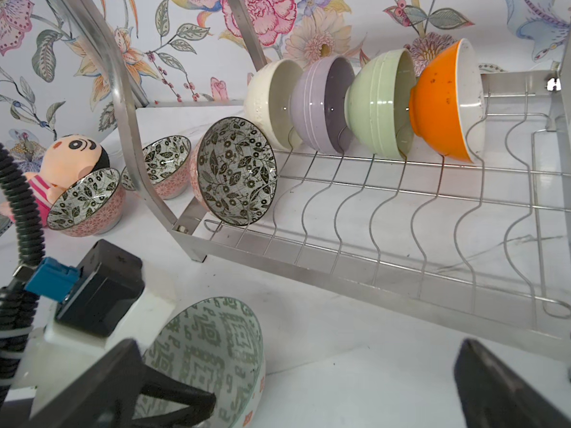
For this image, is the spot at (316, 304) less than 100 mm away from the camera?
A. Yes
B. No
B
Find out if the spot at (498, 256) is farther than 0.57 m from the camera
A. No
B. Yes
A
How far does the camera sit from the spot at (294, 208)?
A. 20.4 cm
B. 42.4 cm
B
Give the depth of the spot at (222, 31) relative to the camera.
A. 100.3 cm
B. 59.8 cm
B
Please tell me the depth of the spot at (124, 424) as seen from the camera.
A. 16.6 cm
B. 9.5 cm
B
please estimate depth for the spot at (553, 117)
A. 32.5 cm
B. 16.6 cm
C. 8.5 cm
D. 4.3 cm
A
